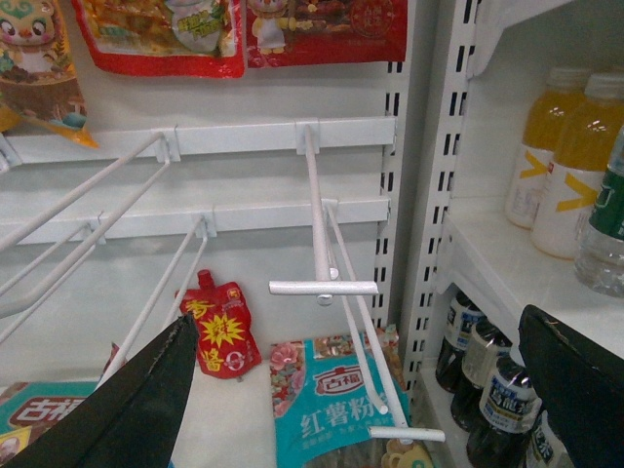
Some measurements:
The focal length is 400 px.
In this photo, of the surface at (x=480, y=328) and the surface at (x=592, y=212), the one closer to the camera is the surface at (x=592, y=212).
Comparing the surface at (x=39, y=128) with the surface at (x=327, y=344), the object at greater depth is the surface at (x=327, y=344).
The picture puts the surface at (x=425, y=396) at a depth of 0.654 m.
The distance from the camera to the surface at (x=558, y=94) is 0.419 m.
The distance from the camera to the surface at (x=482, y=333) is 0.505 m.
The direct distance between the surface at (x=480, y=328) and the surface at (x=39, y=128) works out to 0.561 m.
